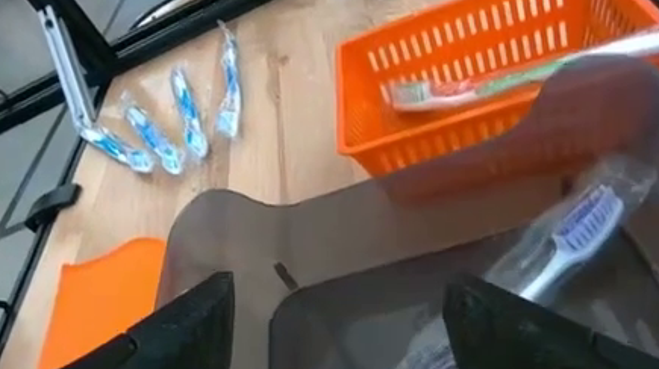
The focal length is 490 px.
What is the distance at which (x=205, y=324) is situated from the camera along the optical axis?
78mm

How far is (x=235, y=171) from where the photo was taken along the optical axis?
0.366 m

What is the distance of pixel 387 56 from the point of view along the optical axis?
0.323 m

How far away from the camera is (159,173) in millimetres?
407

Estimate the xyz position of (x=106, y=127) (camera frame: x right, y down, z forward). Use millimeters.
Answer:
(-241, -61, 514)

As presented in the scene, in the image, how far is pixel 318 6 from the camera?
508mm

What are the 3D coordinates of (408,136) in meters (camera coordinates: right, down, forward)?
(0.036, -0.022, 0.236)

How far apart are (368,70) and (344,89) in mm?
47

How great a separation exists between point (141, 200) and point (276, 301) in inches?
7.35

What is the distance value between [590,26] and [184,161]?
0.300m

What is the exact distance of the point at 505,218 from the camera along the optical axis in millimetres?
240

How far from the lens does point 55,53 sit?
0.541 m

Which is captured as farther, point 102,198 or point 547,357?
point 102,198

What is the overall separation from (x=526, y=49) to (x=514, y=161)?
0.423ft

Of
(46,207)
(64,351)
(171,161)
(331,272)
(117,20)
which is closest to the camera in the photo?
(331,272)

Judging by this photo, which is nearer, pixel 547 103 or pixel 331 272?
pixel 547 103

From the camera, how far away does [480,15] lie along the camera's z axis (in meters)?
0.307

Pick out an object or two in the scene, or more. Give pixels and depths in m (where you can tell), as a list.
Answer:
- green toothbrush [561,65]
- orange tray [485,38]: 0.314 m
